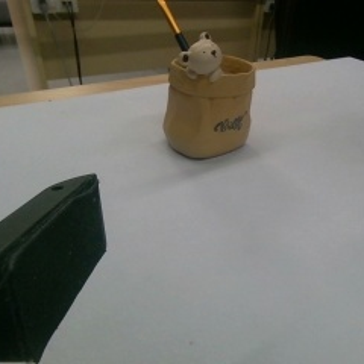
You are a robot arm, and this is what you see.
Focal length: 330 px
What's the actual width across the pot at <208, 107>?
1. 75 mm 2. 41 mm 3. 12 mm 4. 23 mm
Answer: 1
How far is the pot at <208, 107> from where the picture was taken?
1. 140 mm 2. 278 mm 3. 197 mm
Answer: 2
